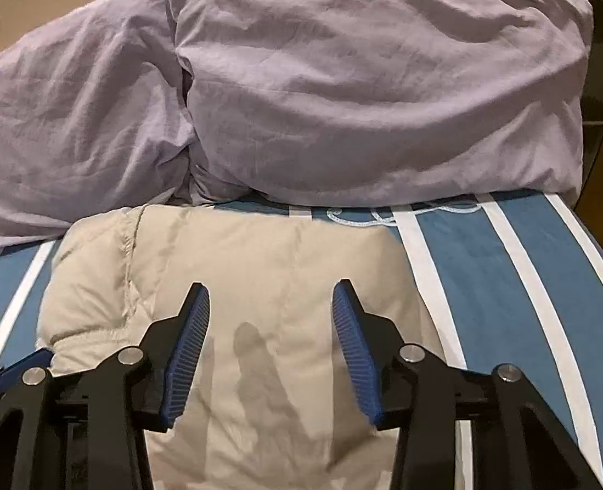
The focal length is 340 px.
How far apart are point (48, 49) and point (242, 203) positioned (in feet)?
1.15

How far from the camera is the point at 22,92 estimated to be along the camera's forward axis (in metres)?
0.30

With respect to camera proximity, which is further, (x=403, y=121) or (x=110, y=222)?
(x=403, y=121)

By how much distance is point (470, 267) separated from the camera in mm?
352

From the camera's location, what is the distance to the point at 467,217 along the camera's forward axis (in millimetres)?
406

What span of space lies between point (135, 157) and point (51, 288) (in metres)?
0.23

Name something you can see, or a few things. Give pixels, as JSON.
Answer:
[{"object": "beige jacket", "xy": [272, 370]}]

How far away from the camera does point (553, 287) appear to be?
0.31 meters

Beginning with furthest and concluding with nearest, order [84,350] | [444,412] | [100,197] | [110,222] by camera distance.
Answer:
[100,197] > [110,222] > [84,350] > [444,412]

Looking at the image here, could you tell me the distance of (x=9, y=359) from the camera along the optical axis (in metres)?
0.28

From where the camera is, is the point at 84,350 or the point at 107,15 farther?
the point at 107,15

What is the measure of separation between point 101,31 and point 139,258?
329 mm

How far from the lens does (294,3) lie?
285 millimetres

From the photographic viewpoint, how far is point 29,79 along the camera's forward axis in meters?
0.30

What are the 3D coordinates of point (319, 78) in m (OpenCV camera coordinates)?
(0.021, -0.172, 0.321)

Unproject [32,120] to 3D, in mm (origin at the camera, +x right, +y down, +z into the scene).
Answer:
(-363, -158, 327)

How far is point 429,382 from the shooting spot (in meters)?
0.07

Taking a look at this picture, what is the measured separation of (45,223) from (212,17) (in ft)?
1.26
